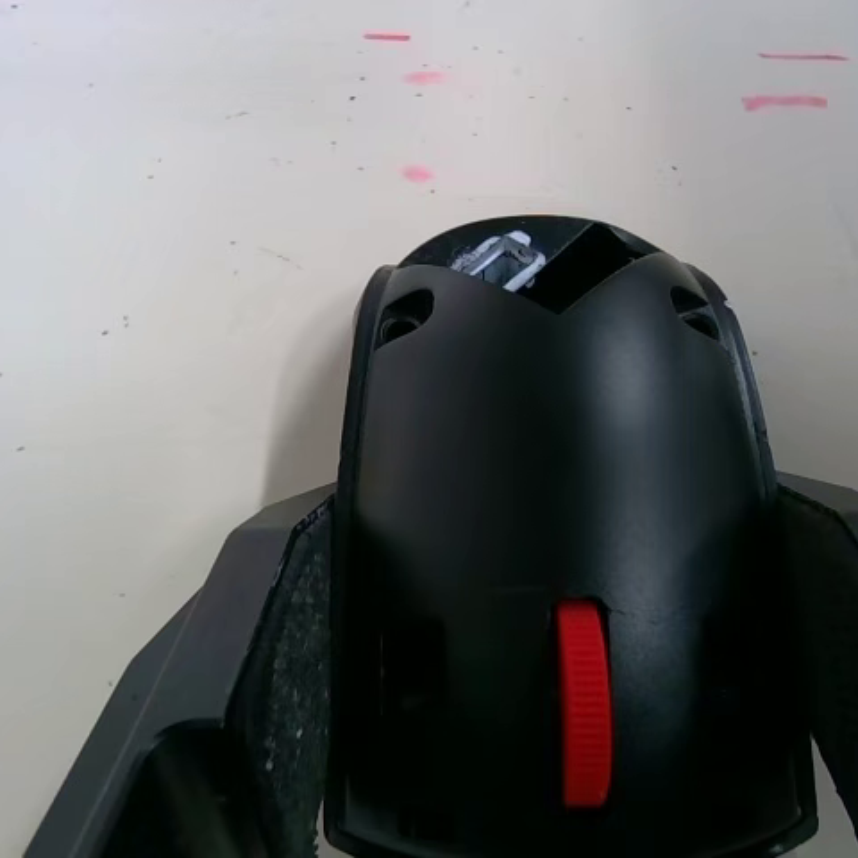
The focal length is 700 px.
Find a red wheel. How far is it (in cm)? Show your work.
Location: (581, 724)
Edges: (582, 600), (589, 806)
Span in pixels = √((589 − 582)² + (806 − 600)²) = 206 px
Actual span ≈ 2.0 cm
Distance from the camera = focal length × actual span / span in pixels = 700 × 2.0 / 206 = 6.8 cm
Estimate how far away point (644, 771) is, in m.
0.072
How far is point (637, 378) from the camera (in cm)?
9.0
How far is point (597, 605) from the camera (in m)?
0.077
